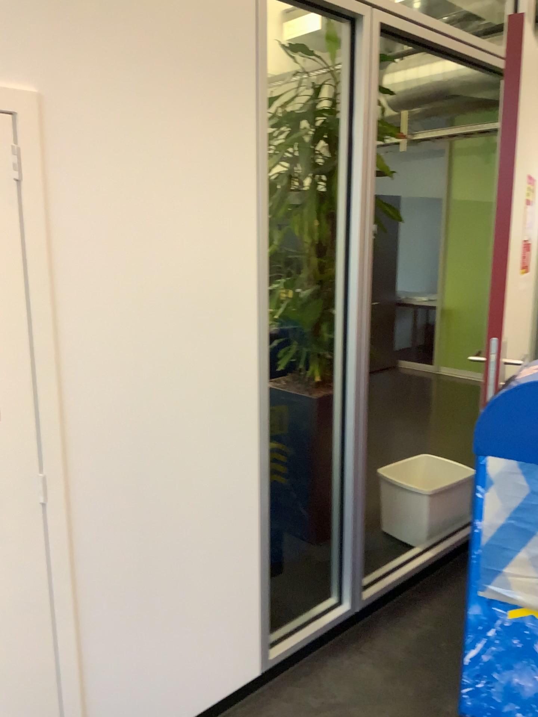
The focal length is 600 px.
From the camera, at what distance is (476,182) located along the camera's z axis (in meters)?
2.69

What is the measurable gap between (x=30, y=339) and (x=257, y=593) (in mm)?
1084

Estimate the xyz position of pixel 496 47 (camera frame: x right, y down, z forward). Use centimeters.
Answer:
(84, -111, 220)

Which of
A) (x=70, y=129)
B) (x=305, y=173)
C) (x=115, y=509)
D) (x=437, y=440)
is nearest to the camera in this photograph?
(x=70, y=129)

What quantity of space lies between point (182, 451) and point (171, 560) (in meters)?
0.30

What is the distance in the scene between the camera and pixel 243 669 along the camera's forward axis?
1864mm

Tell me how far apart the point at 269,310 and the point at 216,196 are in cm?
103

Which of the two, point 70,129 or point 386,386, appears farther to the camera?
point 386,386

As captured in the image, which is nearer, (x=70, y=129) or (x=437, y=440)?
(x=70, y=129)

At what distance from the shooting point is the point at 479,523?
170 cm

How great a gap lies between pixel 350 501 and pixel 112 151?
1425 millimetres

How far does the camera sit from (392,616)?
90.8 inches

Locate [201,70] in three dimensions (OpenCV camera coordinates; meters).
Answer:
(-0.16, -0.68, 1.46)

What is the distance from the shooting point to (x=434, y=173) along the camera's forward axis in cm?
260

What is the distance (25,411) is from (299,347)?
5.20 ft

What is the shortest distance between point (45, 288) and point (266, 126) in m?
0.91

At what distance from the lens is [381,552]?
8.79ft

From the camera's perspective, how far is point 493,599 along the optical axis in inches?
67.1

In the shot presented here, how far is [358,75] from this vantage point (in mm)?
1883

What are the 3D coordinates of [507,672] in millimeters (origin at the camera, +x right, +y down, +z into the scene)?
(694, 933, 1737)

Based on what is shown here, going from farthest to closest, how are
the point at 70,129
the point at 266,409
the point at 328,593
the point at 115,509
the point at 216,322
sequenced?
the point at 328,593
the point at 266,409
the point at 216,322
the point at 115,509
the point at 70,129

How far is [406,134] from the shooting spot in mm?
2648

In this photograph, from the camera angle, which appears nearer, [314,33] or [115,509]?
[115,509]
